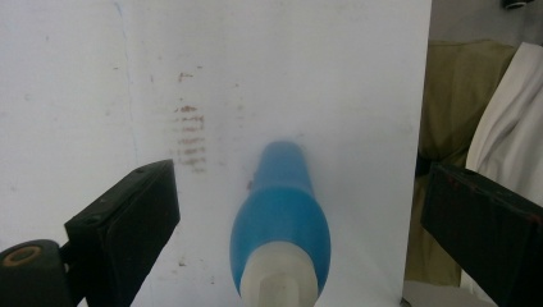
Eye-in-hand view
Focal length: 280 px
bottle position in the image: (281, 220)
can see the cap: Yes.
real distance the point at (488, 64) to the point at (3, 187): 59.4 cm.
